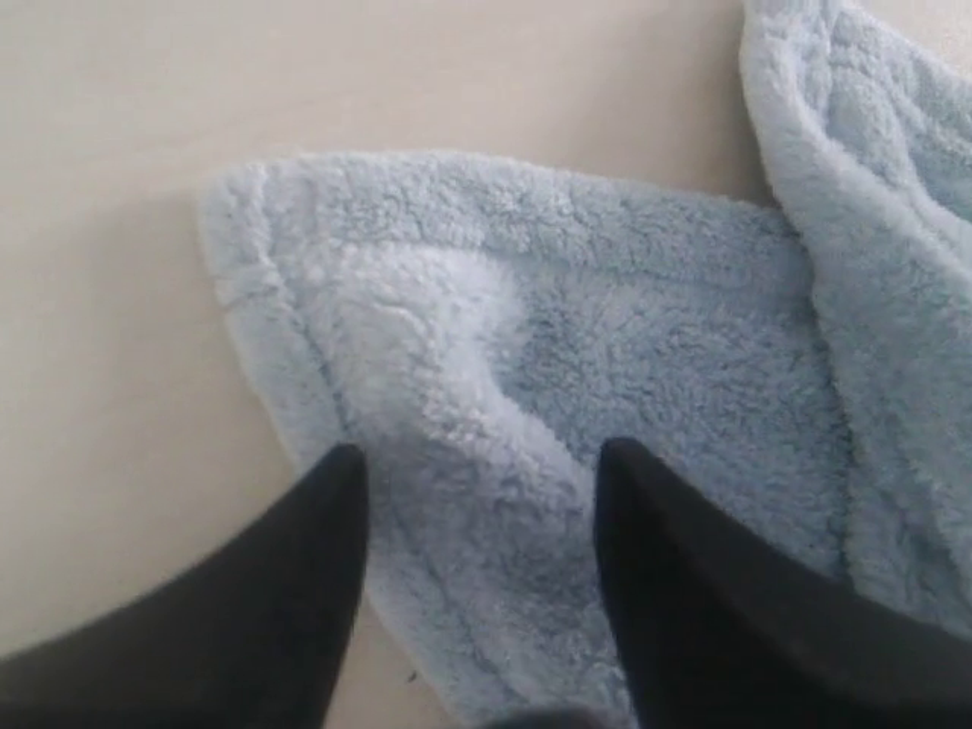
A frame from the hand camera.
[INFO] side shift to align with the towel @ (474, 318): Left 0.003 m
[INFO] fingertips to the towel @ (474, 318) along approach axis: 0.025 m
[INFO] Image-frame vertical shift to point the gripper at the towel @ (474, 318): Up
